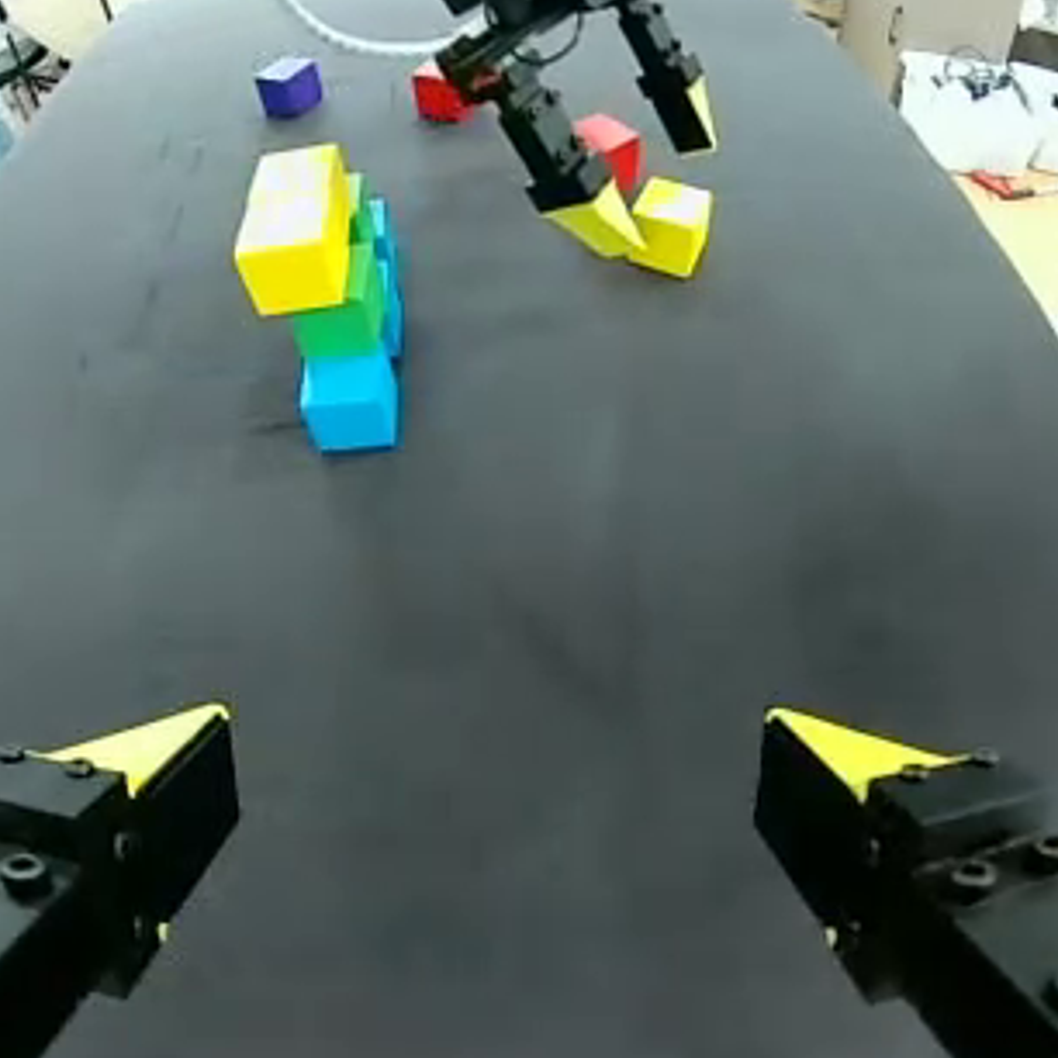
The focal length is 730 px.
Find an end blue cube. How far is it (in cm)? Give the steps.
Location: (347, 395)
Edges: (349, 357), (349, 451)
Apparent span = 451 - 357 = 94 px
Actual span ~ 3.6 cm
Depth = focal length * actual span / apparent span = 730 * 3.6 / 94 = 28.0 cm
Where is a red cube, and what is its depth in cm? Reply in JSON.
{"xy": [610, 136], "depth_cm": 34.2}
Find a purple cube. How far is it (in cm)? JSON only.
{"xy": [288, 84], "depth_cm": 41.4}
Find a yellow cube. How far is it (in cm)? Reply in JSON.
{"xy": [672, 212], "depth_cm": 30.4}
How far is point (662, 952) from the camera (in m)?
0.176
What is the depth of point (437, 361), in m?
0.306
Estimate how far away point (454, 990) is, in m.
0.175
